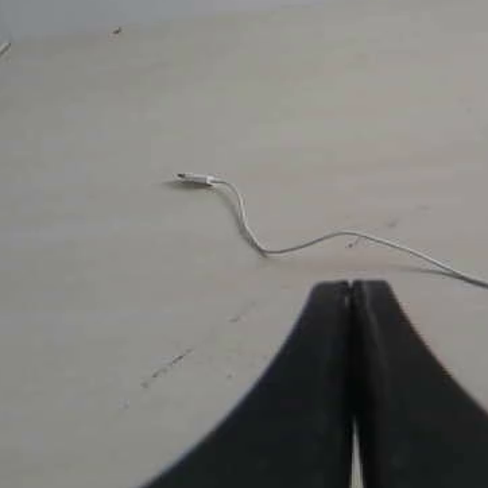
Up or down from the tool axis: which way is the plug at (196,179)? down
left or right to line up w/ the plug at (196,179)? left
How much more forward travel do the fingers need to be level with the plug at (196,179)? 33 cm
